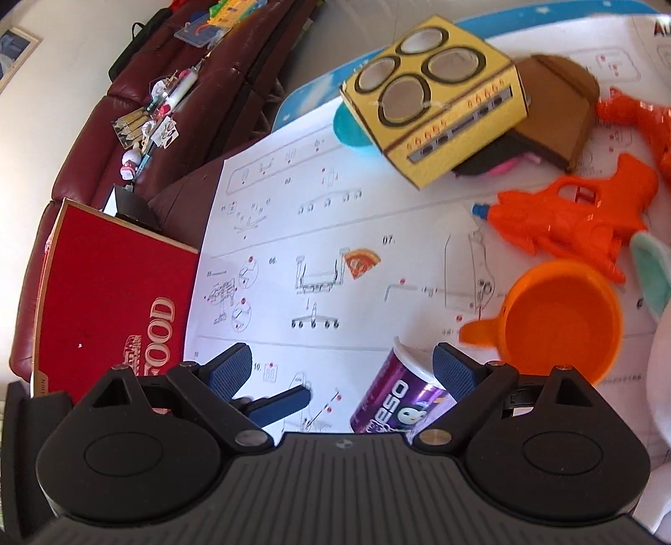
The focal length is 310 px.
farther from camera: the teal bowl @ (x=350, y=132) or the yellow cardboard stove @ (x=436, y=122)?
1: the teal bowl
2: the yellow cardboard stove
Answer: 1
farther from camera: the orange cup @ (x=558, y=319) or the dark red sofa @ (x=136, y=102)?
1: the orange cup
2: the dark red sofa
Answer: 2
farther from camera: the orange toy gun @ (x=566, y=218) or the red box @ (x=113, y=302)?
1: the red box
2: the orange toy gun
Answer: 1
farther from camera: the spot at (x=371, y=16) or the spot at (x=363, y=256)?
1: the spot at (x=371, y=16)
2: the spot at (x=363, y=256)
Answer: 1
